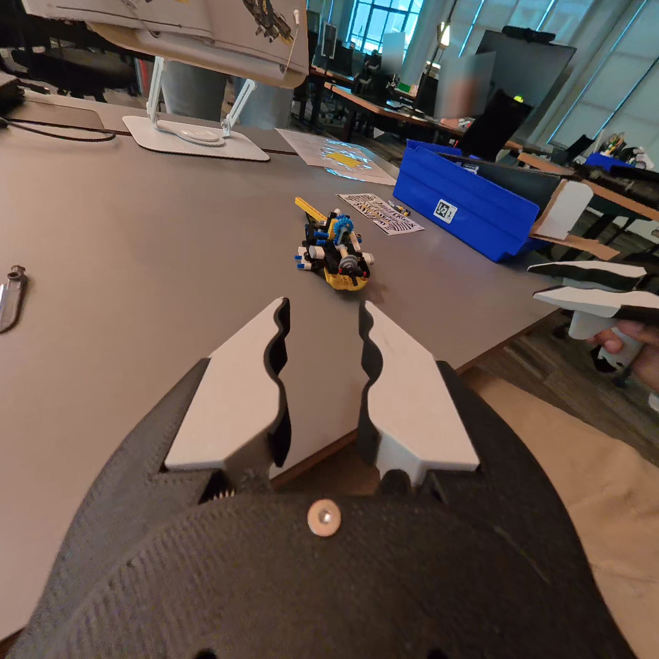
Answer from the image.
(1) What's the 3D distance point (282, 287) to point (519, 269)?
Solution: Approx. 45 centimeters
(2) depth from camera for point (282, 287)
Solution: Approx. 29 centimeters
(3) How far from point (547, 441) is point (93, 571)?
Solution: Approx. 36 centimeters
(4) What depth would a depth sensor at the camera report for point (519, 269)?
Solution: Approx. 50 centimeters
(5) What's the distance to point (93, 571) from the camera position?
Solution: Approx. 5 centimeters
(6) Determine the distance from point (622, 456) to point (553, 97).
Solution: Approx. 717 centimeters
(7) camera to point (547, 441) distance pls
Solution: Approx. 28 centimeters
